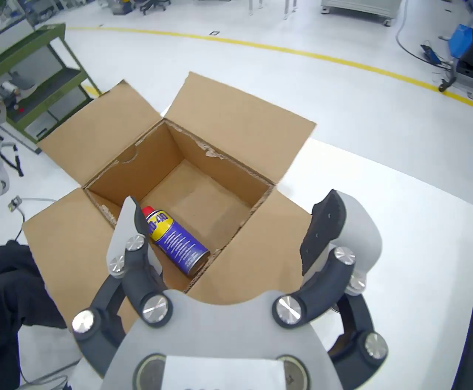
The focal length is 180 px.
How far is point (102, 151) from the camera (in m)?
0.385
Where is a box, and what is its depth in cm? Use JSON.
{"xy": [237, 110], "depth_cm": 34.6}
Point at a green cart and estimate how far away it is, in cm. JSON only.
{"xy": [37, 74], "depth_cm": 123.9}
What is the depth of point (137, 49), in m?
2.395
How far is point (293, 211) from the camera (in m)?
0.285
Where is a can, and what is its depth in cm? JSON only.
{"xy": [173, 240], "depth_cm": 37.9}
